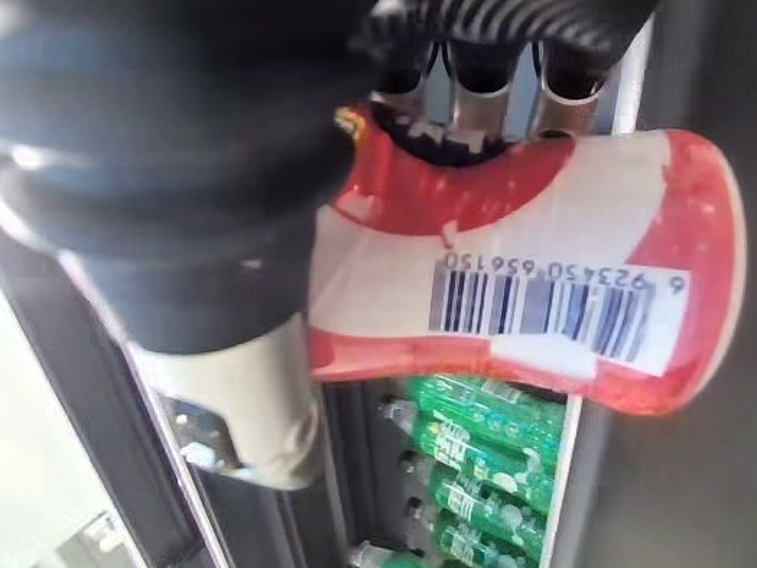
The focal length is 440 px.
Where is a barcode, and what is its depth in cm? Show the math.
Location: (604, 318)
Edges: (430, 302), (646, 323)
Apparent span = √((646 − 430)² + (323 − 302)²) = 217 px
Actual span ≈ 4.0 cm
Distance = focal length × actual span / apparent span = 440 × 4.0 / 217 = 8.1 cm
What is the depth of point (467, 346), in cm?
8.9
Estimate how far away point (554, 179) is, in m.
0.09
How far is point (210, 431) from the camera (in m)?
0.07
